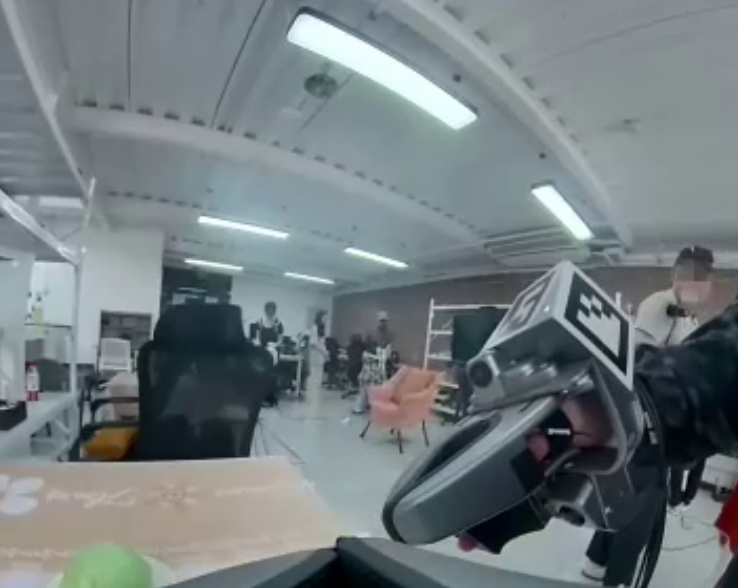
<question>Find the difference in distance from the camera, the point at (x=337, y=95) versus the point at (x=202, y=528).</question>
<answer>2.103 metres.</answer>
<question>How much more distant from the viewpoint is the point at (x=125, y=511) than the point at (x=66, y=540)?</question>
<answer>0.107 metres.</answer>
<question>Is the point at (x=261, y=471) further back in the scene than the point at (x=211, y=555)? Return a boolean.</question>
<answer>True</answer>
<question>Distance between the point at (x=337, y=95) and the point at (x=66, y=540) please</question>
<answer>2.913 metres.</answer>
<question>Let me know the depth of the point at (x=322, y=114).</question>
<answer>2.680 metres.</answer>
